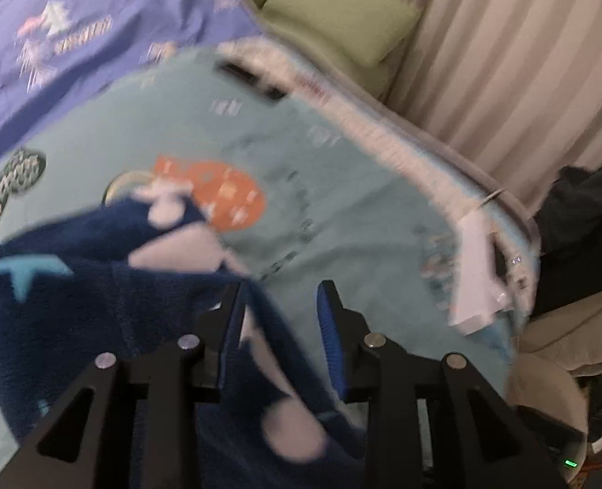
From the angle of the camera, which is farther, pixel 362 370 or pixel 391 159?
pixel 391 159

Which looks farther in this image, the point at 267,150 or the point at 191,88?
the point at 191,88

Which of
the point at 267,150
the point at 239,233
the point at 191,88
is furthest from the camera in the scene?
the point at 191,88

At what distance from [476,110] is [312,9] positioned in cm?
69.4

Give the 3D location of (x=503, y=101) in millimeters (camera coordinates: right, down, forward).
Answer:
(726, -471, 688)

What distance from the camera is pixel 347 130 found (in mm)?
470

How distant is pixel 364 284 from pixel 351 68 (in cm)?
72.5

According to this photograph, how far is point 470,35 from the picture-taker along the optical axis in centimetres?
61.7

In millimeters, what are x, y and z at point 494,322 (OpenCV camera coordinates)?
(275, 116, 317)

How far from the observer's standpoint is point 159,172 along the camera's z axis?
287 mm

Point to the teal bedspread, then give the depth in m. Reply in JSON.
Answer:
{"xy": [337, 188], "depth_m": 0.348}

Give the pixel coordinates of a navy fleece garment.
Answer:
(79, 296)

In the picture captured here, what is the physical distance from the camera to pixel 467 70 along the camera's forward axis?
726 mm

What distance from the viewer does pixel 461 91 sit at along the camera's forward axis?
798mm

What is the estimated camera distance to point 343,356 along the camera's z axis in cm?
8.5

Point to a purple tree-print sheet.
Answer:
(43, 25)

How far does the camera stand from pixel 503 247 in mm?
397

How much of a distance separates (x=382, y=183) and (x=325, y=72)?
406 mm

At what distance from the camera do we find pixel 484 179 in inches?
21.00

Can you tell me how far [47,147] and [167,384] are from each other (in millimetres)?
425
